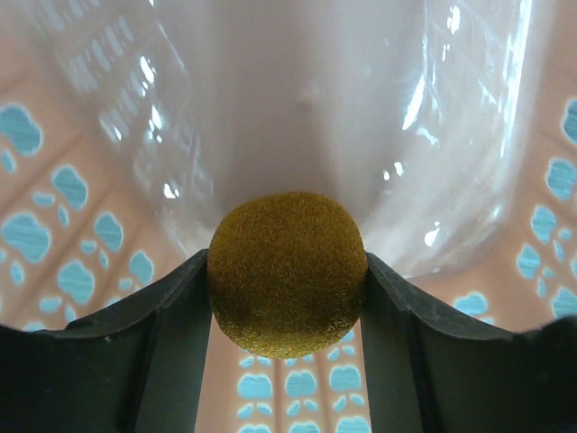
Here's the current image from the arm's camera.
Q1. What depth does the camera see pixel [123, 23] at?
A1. approx. 4.1 inches

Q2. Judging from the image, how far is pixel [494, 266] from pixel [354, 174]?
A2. approx. 3.4 inches

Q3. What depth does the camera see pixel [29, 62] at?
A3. approx. 3.9 inches

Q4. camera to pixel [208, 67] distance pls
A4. approx. 4.4 inches

